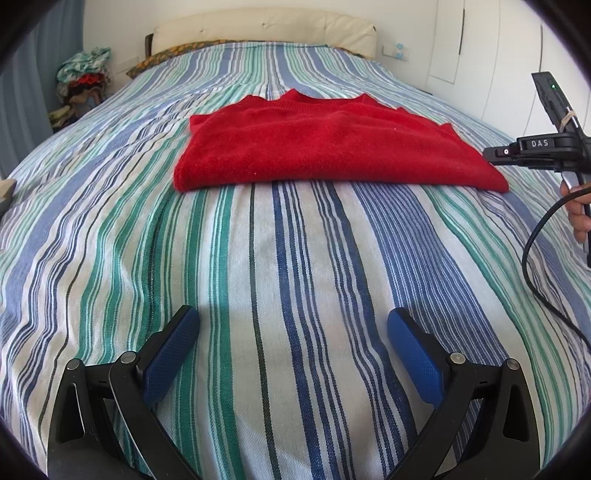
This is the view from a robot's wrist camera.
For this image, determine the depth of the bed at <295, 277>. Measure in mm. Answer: 107 mm
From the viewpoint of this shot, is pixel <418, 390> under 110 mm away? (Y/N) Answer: Y
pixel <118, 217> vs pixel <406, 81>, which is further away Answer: Pixel <406, 81>
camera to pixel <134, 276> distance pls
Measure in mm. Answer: 98 mm
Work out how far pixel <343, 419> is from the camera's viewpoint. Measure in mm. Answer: 65 mm
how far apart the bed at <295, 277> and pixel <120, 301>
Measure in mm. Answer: 92 mm
